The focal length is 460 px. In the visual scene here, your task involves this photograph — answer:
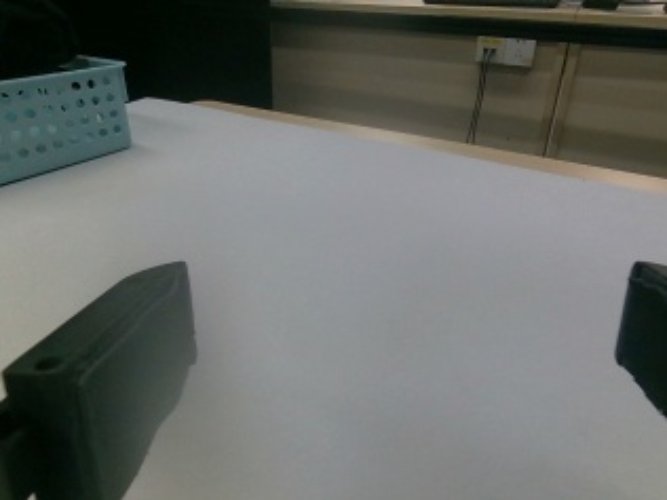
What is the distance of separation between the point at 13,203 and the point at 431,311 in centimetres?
34.4

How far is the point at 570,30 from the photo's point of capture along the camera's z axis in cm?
96.7

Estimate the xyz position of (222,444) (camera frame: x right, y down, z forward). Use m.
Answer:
(-0.044, 0.078, 0.187)

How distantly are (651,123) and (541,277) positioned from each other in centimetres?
135.1

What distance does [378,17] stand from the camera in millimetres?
1169

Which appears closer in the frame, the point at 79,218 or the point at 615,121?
the point at 79,218

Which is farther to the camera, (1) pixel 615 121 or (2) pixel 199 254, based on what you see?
(1) pixel 615 121

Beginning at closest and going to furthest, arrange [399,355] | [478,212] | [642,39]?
[399,355], [478,212], [642,39]

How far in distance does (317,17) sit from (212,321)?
3.969ft

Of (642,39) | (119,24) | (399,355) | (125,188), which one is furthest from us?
(119,24)

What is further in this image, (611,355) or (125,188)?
(125,188)

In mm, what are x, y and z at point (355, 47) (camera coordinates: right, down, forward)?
(80, -704, 1585)

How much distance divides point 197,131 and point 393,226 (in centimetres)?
31.4

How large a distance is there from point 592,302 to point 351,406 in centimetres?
15.5

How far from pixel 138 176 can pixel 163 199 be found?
0.205ft

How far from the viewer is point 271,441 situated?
0.614 ft

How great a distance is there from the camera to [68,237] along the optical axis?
335 mm

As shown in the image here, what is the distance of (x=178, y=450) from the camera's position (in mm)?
186

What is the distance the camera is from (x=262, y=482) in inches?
6.81

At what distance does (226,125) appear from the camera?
56.3 cm

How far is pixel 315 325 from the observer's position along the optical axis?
9.70 inches

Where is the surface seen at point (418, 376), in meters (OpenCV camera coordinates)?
(0.040, 0.059, 0.213)

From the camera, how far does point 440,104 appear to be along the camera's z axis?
1.54 m
